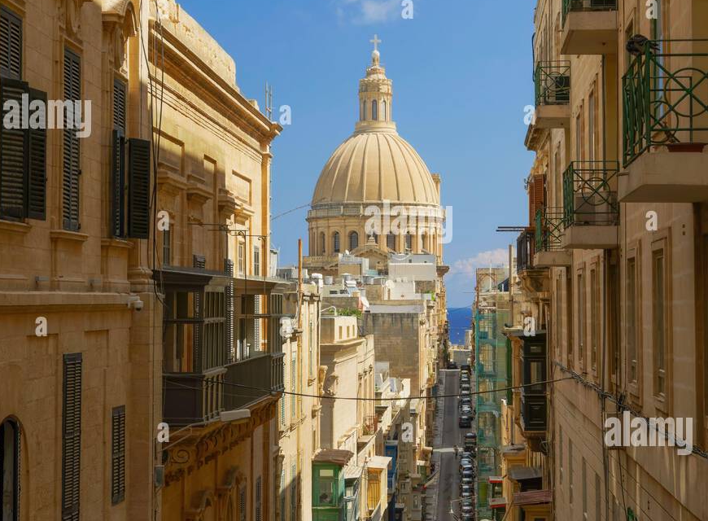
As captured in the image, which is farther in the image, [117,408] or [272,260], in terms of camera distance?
[272,260]

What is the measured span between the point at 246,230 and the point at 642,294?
1388 centimetres

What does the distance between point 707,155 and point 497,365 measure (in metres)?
46.2

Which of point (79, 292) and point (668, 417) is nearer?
point (668, 417)

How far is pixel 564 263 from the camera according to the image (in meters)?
21.5

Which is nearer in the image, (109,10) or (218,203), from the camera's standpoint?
(109,10)

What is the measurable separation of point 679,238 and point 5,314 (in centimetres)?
697

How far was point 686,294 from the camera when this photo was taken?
33.4ft

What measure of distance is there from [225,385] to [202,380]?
1.90m

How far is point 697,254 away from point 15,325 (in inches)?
276

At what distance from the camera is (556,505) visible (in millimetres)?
25574

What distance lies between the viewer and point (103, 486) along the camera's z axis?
1406 cm

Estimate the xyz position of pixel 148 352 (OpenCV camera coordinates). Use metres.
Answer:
(-2.99, 1.35, 15.36)

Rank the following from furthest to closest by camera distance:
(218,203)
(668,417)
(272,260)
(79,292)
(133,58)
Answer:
(272,260) > (218,203) > (133,58) > (79,292) > (668,417)

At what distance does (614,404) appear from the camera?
1477cm

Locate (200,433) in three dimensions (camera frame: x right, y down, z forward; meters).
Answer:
(-2.60, 2.94, 17.87)

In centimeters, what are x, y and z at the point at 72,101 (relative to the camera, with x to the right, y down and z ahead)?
(-346, -196, 1301)

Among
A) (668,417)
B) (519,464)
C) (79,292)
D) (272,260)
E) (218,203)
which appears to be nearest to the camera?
(668,417)

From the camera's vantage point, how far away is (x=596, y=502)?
1768 centimetres

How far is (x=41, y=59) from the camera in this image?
39.6 feet

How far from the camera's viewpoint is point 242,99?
22.7m

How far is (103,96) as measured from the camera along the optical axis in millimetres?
14345

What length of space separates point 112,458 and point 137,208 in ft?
11.5
